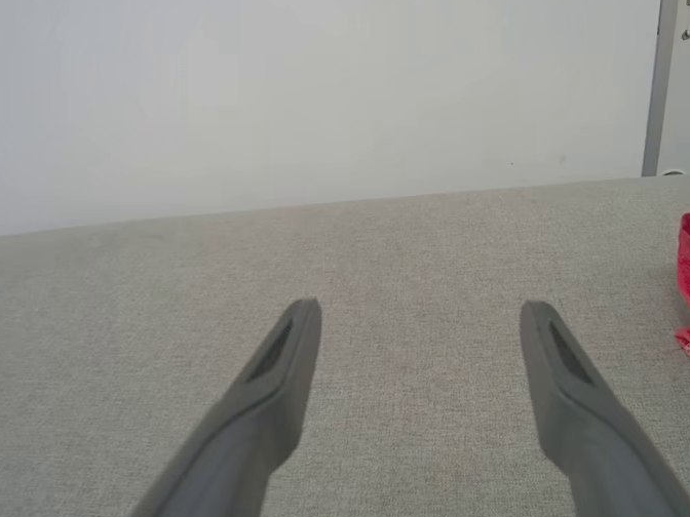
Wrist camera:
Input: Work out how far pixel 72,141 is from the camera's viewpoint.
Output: Around 730 millimetres
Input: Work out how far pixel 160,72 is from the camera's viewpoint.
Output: Around 652 millimetres
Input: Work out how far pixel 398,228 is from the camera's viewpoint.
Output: Around 424 millimetres
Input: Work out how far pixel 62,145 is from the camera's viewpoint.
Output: Around 737 millimetres
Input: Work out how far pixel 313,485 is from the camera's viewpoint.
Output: Around 250 millimetres
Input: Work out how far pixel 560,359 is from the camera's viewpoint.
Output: Around 85 millimetres
